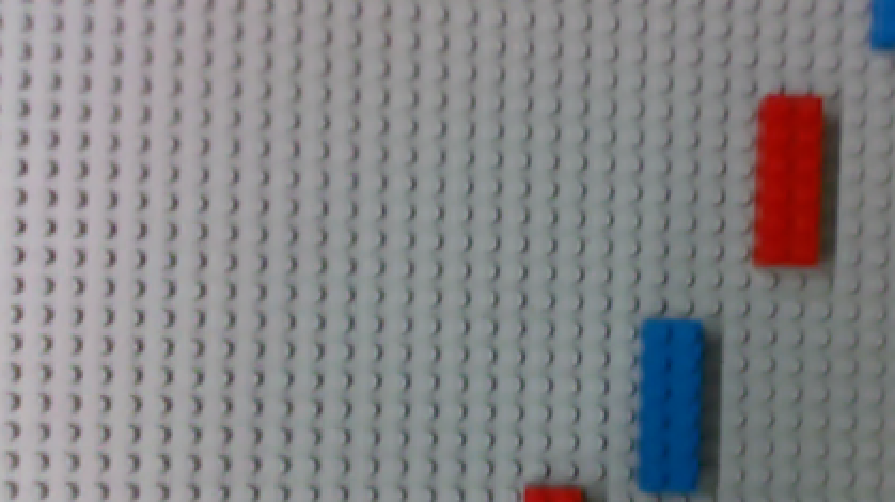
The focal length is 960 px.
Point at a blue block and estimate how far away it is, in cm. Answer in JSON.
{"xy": [673, 336], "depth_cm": 26.3}
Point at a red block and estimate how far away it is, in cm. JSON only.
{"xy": [791, 112], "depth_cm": 26.3}
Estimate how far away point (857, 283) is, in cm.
27.4
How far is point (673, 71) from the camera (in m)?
0.272
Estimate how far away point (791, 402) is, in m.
0.274
